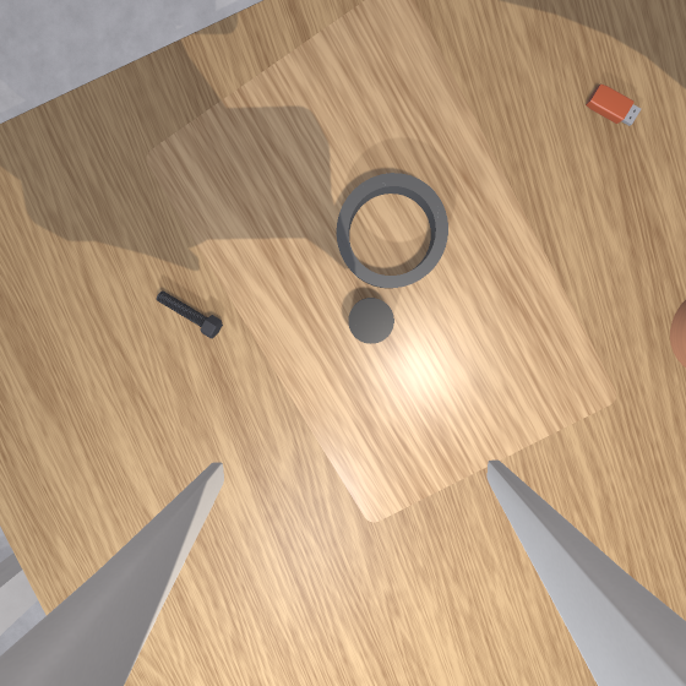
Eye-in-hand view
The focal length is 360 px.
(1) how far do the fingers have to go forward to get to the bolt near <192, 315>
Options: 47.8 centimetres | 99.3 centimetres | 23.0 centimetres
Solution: 23.0 centimetres
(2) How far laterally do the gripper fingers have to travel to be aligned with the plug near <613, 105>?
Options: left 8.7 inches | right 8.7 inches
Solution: right 8.7 inches
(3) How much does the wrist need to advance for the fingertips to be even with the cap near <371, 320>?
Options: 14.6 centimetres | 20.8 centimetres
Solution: 20.8 centimetres
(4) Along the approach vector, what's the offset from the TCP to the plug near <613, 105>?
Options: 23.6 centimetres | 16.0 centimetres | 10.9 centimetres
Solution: 23.6 centimetres
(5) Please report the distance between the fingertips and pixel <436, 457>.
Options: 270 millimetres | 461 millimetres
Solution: 270 millimetres
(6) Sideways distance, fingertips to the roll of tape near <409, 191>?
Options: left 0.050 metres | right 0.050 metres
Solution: right 0.050 metres
